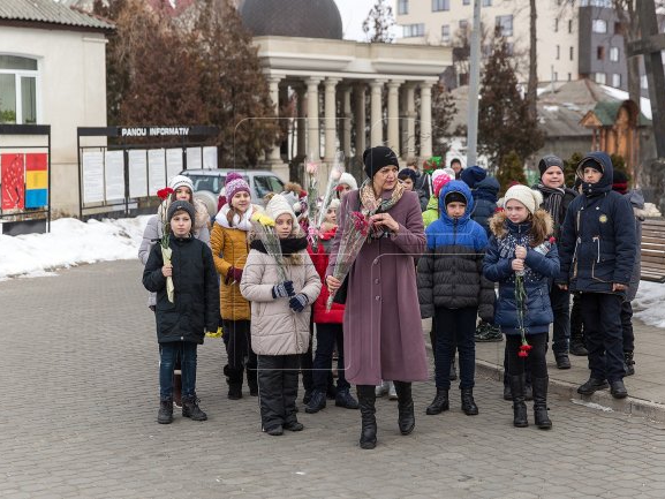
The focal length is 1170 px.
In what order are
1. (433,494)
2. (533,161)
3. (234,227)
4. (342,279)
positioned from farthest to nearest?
(533,161), (234,227), (342,279), (433,494)

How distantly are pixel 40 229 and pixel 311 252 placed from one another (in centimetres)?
1767

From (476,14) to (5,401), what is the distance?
15.9 m

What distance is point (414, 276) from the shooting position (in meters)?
8.34

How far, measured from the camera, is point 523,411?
8.50 metres

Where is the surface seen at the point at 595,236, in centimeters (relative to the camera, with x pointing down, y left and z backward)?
(-10, -205, -909)

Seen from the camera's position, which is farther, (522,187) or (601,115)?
(601,115)

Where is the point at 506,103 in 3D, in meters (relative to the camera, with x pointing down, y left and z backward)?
(-5.73, -6.82, -45.76)

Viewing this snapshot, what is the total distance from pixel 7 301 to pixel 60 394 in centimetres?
712

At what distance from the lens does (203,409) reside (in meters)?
9.33

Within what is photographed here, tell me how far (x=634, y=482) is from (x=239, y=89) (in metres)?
29.0

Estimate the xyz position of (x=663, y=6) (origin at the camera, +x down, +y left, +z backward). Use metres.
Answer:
(-9.11, -12.39, -43.60)

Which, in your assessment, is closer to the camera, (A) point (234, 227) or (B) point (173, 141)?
(A) point (234, 227)

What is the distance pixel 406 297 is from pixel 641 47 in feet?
40.8

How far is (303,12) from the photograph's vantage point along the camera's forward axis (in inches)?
1694

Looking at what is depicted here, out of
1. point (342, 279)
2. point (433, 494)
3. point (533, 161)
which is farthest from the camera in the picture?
point (533, 161)

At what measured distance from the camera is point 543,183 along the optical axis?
1082 centimetres

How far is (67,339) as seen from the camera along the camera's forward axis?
12933mm

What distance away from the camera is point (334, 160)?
1069 cm

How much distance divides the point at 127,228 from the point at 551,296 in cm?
1876

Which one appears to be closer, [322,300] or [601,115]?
[322,300]

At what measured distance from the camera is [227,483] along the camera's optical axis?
7029 mm

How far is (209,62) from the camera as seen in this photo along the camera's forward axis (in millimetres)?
35404
